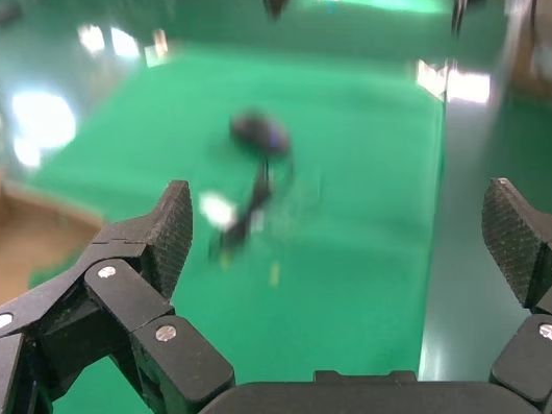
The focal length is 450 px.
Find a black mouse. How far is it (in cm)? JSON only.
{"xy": [255, 129], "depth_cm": 65.1}
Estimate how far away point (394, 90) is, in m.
0.720
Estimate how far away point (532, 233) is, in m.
0.122
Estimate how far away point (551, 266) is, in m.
0.113
